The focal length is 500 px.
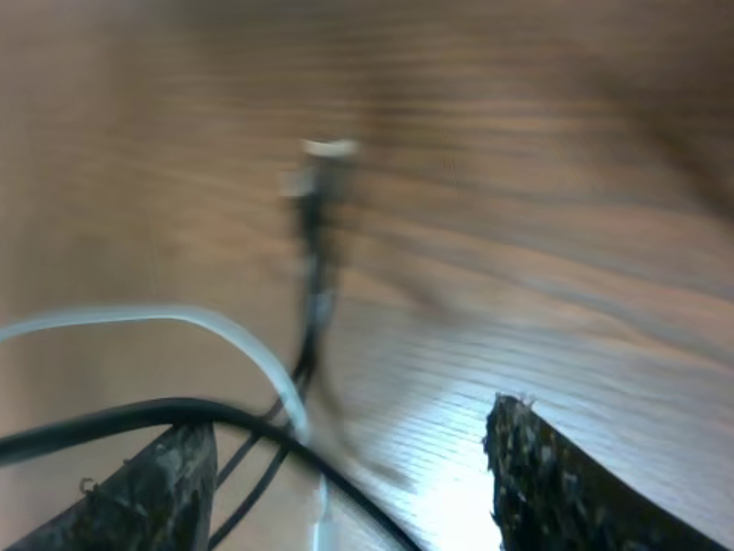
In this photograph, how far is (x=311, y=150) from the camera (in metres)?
0.248

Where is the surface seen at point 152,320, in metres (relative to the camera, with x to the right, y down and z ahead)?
(-0.141, 0.030, 0.317)

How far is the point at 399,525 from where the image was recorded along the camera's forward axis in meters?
0.231

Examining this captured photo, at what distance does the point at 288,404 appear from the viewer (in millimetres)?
262

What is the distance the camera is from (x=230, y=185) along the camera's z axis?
278 mm

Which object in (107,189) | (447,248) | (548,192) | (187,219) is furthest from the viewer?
(107,189)

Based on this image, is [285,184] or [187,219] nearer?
[285,184]

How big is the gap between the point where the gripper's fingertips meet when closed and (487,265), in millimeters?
130

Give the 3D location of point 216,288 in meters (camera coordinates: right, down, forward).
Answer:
(-0.088, 0.008, 0.286)

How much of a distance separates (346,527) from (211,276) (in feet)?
0.506

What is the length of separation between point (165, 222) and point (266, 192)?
0.086 metres

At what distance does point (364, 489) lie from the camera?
240mm

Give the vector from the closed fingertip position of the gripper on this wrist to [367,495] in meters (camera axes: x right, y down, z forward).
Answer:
(0.006, 0.071, 0.144)

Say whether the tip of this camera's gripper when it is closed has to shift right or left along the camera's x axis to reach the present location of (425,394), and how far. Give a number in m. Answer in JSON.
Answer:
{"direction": "right", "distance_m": 0.031}

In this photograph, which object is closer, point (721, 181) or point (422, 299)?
point (721, 181)

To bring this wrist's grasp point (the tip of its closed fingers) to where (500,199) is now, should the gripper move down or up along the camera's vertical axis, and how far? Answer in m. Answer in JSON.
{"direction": "up", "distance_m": 0.065}

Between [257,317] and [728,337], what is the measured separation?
20.6 cm

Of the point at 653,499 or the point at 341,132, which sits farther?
the point at 341,132

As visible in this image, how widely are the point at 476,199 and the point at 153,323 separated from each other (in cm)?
22.3

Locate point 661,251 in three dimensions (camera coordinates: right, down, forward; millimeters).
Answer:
(101, -8, 176)

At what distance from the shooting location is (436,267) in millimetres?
217

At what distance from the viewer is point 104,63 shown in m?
0.335

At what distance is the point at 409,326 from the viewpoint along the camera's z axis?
0.737 feet

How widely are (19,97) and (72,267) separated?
0.537ft

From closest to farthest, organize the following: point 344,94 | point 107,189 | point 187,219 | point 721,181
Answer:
point 721,181 → point 344,94 → point 187,219 → point 107,189

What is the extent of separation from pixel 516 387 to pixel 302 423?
11.4cm

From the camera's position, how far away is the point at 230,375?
0.283 m
